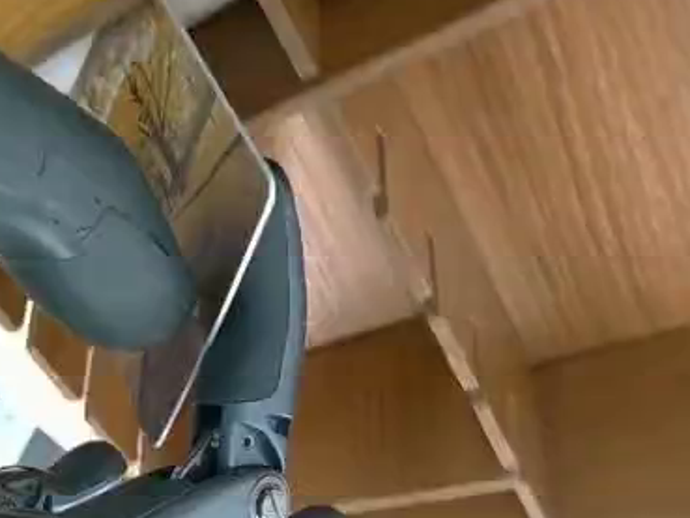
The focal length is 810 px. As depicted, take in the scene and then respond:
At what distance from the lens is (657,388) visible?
25.5 centimetres

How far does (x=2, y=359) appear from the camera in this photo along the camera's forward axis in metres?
0.39

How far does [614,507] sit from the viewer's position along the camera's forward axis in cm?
23.9

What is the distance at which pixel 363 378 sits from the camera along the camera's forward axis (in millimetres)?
253

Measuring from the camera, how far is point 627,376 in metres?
0.26

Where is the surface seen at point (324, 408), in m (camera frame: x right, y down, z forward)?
(-0.007, 0.046, 0.250)

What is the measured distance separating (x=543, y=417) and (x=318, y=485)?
2.87 inches

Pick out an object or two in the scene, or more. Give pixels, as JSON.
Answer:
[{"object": "thin printed card", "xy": [189, 176]}]

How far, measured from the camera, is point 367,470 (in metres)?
0.23

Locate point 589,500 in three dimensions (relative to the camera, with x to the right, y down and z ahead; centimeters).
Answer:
(7.0, 7.0, 24.2)

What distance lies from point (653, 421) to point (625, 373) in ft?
0.06

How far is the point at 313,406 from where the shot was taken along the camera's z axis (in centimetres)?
25.1

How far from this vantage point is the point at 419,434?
0.24 m
